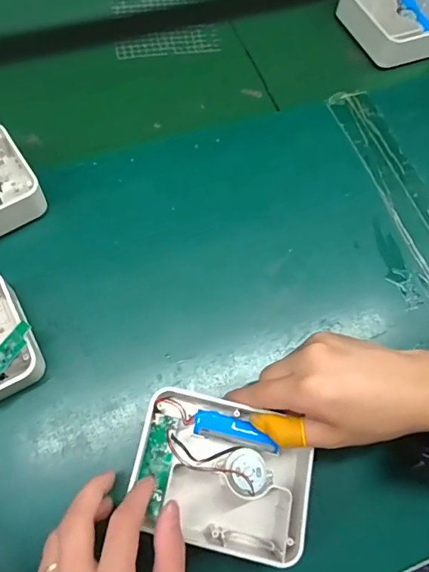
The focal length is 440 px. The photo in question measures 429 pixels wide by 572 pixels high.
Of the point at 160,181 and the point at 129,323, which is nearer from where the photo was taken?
the point at 129,323

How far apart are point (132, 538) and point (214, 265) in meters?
0.24

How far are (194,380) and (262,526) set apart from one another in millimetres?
122

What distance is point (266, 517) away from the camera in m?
0.35

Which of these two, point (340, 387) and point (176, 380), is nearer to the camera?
point (340, 387)

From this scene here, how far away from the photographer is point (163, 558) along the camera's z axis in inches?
10.87

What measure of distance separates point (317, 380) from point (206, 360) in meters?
0.12

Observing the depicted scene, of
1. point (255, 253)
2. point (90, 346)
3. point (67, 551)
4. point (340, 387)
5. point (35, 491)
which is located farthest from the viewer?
point (255, 253)

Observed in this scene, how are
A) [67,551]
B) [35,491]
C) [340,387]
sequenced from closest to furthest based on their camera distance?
[67,551] → [340,387] → [35,491]

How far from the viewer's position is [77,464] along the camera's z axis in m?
0.36

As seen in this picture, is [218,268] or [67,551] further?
[218,268]

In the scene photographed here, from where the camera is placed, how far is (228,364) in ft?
1.31

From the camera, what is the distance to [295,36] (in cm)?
57.1

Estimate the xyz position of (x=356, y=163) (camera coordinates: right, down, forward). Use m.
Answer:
(0.156, -0.137, 0.483)

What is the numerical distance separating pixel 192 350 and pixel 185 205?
149 millimetres

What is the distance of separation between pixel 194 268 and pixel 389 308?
19.1 centimetres

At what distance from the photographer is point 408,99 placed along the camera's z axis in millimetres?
531

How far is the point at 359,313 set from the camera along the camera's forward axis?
429 millimetres

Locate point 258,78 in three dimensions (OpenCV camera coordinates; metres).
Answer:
(0.054, -0.261, 0.536)

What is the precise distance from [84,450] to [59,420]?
33 millimetres

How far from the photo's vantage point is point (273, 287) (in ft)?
1.40

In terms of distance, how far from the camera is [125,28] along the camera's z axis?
550mm

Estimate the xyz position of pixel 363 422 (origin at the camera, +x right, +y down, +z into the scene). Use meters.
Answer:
(0.100, 0.091, 0.307)
